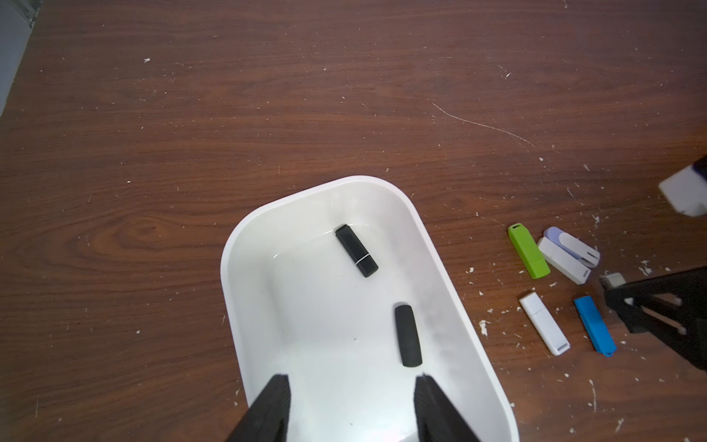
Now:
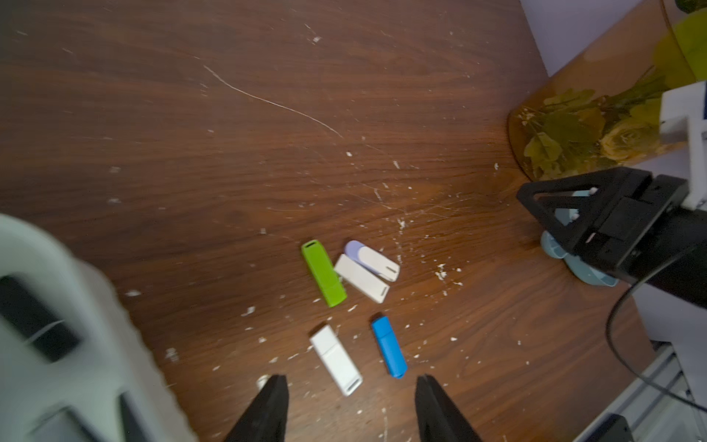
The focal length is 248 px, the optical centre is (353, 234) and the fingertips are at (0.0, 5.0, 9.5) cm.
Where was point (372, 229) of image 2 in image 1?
[567, 221]
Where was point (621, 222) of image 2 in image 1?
out of view
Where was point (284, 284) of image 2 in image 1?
[494, 255]
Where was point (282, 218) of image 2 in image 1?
[490, 206]
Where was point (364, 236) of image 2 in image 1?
[560, 225]
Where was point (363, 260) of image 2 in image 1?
[565, 244]
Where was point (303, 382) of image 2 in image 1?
[515, 334]
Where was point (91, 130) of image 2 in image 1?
[375, 147]
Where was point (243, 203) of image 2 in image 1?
[462, 194]
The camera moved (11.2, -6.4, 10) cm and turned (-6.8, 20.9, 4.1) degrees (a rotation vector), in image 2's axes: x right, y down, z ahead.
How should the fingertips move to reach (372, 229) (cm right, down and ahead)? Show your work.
Same point in image 1: (567, 221)
Lens distortion: small
Corrected for the turn = (567, 221) rotated by (6.8, -20.9, -4.1) degrees = (443, 187)
Shift in x = 443 − 372 = 71 px
Pixels from centre = 443 − 353 = 90 px
Depth = (focal length × move right − pixels from centre × move ahead) / shift = (248 × 11.2 − 90 × 10) / 71 = (2777.6 − 900) / 71 = 1877.6 / 71 = 26.4 cm
Right of the camera = (x − centre x) × depth / focal length = (372 − 353) × 26.4 / 248 = 2.0 cm
Down from the camera = (y − centre y) × depth / focal length = (229 − 234) × 26.4 / 248 = -0.5 cm
Offset = (right, down, depth) − fingertips = (2.0, -0.5, 26.4) − (0.0, 5.0, 9.5) = (2.0, -5.5, 16.9) cm
Is that point where the fingertips would close? no
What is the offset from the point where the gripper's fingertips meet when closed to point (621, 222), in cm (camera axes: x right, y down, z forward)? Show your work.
Same point in image 1: out of view, so can't triangulate
Depth ≈ 17.8 cm
Right of the camera = (x − centre x) × depth / focal length = (621 − 353) × 17.8 / 248 = 19.2 cm
Down from the camera = (y − centre y) × depth / focal length = (222 − 234) × 17.8 / 248 = -0.9 cm
Offset = (right, down, depth) − fingertips = (19.2, -0.9, 17.8) − (0.0, 5.0, 9.5) = (19.2, -5.9, 8.3) cm
Is that point where the fingertips would close? no
